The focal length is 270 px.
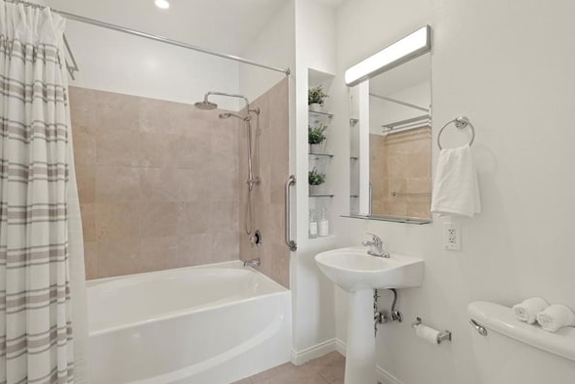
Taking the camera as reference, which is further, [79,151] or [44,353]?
[79,151]

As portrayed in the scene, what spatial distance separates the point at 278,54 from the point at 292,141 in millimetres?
773

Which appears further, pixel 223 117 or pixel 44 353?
pixel 223 117

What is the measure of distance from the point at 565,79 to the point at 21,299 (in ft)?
7.66

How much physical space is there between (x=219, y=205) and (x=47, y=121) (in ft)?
5.60

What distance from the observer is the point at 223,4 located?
83.8 inches

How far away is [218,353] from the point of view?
69.3 inches

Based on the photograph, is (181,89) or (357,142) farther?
(181,89)

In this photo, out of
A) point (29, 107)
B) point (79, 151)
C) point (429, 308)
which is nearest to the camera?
point (29, 107)

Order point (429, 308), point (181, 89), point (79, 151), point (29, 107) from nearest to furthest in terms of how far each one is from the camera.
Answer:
point (29, 107)
point (429, 308)
point (79, 151)
point (181, 89)

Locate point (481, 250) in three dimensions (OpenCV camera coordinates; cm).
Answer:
(92, 28, 125)

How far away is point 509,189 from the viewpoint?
3.79ft

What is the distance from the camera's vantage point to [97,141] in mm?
2340

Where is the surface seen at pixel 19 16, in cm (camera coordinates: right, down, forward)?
(-118, -77, 123)

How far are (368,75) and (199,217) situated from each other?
200 cm

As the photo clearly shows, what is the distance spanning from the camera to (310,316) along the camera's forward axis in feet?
6.75

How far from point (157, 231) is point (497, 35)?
277 cm

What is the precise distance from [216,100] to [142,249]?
164 centimetres

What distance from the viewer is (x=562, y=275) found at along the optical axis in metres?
1.00

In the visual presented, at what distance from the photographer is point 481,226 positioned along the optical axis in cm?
125

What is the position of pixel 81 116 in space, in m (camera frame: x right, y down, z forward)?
(-1.70, -0.62, 2.30)

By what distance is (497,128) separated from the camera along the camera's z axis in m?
1.20

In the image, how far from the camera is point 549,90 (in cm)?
104
